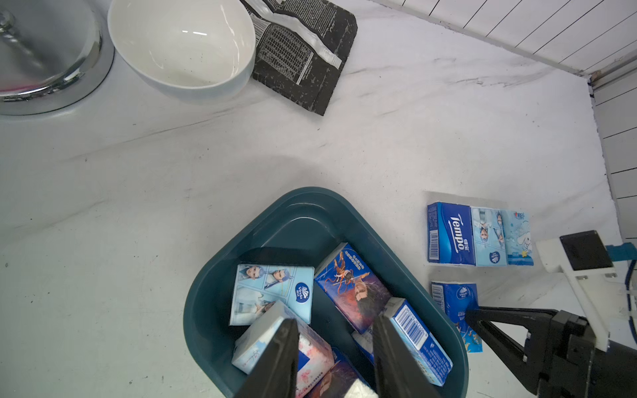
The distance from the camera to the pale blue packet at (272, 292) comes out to 0.208 meters.
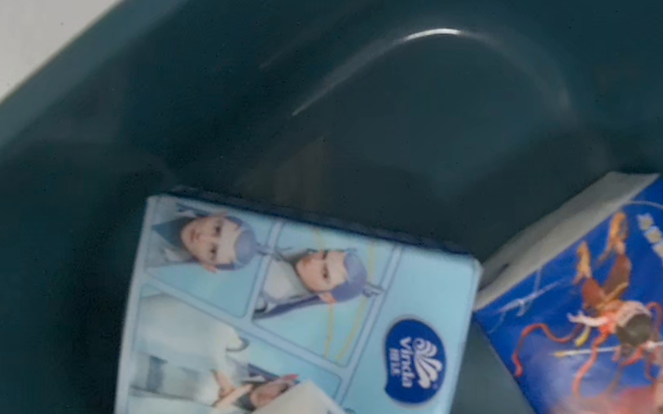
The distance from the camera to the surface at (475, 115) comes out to 0.143 meters.
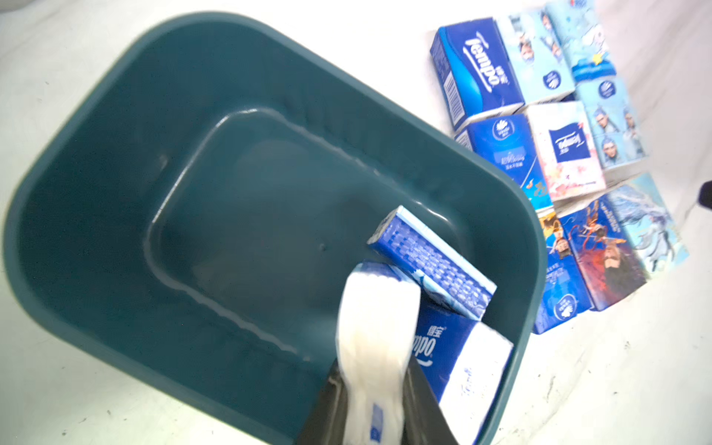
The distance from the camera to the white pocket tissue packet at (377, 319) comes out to 0.080 meters.
